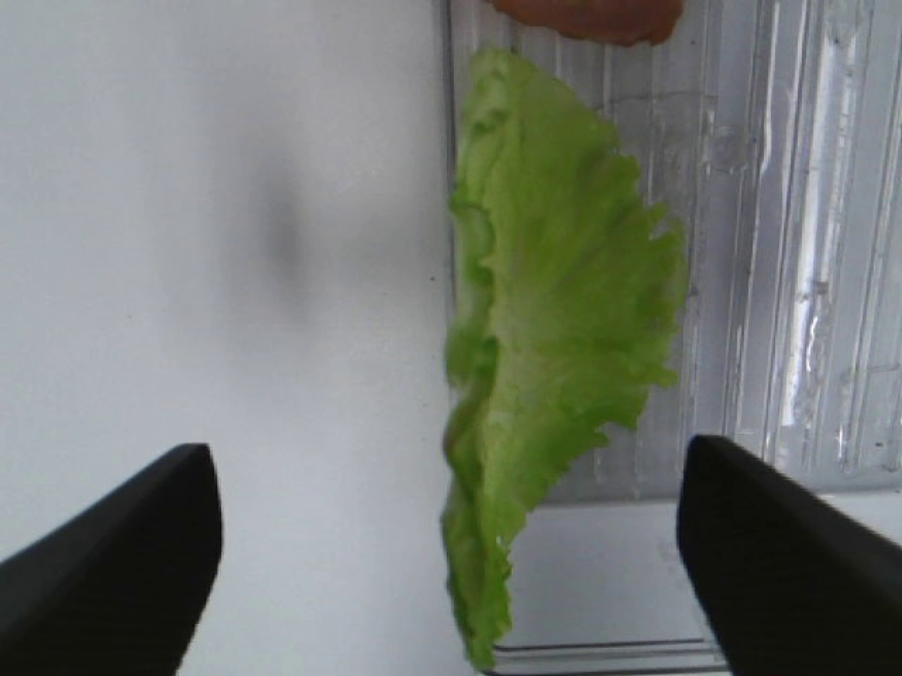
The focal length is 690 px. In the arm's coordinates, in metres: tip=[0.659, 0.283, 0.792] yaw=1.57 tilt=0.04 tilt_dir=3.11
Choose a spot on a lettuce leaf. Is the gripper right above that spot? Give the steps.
Lettuce leaf: pixel (557, 368)
Going straight down, the gripper lands at: (444, 354)
Error right in the picture ≈ 0.027 m
Error up in the picture ≈ 0.002 m
Picture right, in the arm's axes = (cos(yaw), sin(yaw)) = (cos(1.57), sin(1.57)) = (0.001, 1.000)
Picture up, in the arm's axes = (-sin(yaw), cos(yaw)) = (-1.000, 0.001)
Move = error right × picture right + error up × picture up = 0.027 × (0.001, 1.000) + 0.002 × (-1.000, 0.001) = (-0.002, 0.027) m
Target = tip + move = (0.659, 0.283) + (-0.002, 0.027) = (0.657, 0.310) m
Distance to move = √((-0.002)² + 0.027²) = 0.027 m
Lined up (within 0.02 m)? 0.027 ≥ 0.02, so no
